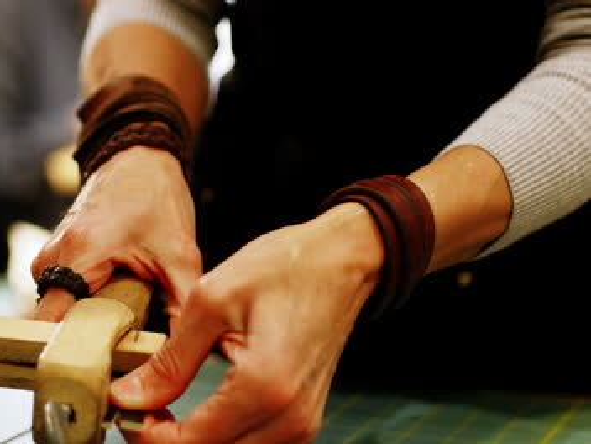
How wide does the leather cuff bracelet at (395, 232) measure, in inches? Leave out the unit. 2.7
